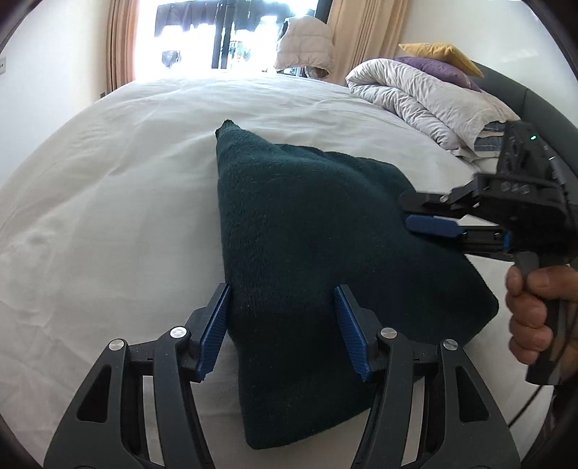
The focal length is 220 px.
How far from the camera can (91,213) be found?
0.531 ft

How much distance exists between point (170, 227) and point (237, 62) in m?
3.222

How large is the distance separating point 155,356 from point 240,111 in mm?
478

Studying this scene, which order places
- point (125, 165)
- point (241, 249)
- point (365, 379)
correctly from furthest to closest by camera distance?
point (125, 165) > point (241, 249) > point (365, 379)

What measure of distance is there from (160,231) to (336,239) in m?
0.140

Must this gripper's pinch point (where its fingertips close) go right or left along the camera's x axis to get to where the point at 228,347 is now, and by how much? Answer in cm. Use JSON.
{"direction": "left", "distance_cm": 3.2}

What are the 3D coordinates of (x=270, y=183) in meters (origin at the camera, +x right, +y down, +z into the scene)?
(-0.009, -0.034, 0.156)

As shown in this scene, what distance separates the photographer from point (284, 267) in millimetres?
121

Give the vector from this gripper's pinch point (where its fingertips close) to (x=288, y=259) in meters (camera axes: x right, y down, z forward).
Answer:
(0.003, -0.019, -0.006)

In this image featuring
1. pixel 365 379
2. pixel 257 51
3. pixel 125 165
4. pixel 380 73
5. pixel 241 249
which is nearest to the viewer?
pixel 365 379

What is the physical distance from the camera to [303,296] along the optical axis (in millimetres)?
112

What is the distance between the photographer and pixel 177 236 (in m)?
0.168

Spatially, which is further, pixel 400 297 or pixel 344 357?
pixel 400 297

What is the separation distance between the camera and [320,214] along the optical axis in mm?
149

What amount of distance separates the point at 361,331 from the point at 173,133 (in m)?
0.363

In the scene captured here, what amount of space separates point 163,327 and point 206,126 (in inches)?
13.17

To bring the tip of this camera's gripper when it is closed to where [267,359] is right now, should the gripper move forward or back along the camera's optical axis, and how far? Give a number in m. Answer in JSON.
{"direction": "back", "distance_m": 0.036}

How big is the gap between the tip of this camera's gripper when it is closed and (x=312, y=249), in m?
0.030

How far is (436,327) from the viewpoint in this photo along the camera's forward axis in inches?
4.69

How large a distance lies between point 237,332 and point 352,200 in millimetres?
125

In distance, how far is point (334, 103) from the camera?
0.673 meters

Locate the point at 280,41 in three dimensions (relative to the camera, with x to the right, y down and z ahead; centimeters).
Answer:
(-1.5, -155.7, 132.7)

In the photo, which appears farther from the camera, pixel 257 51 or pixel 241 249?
pixel 257 51

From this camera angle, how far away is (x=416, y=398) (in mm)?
102

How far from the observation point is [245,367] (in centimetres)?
9.3

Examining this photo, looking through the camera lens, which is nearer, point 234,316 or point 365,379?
point 365,379

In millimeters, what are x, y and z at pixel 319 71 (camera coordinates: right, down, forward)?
(335, -1455, 1632)
